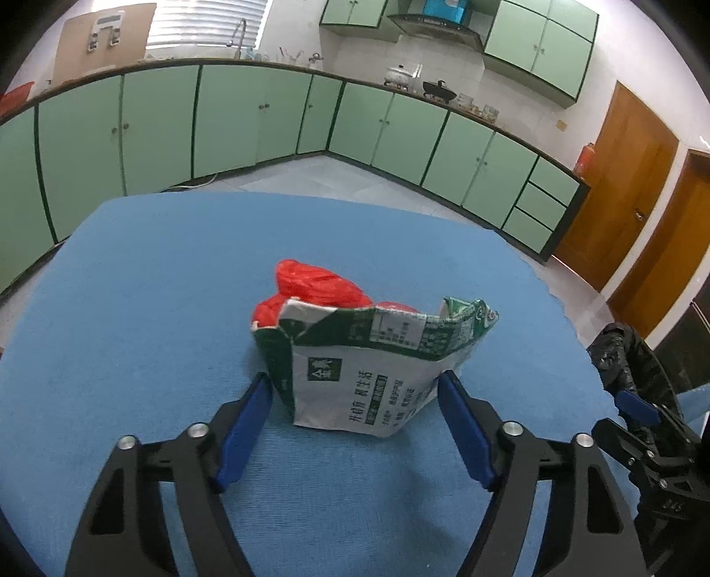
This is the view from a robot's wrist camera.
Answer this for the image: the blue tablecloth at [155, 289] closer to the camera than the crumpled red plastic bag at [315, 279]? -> no
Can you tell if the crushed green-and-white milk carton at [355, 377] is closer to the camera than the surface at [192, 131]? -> yes
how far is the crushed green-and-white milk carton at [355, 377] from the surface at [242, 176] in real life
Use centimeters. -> ~175.7 cm
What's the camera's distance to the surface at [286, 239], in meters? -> ~0.231 m
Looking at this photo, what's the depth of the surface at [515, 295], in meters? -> ~0.267 m
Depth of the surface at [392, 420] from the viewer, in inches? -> ~4.7 in
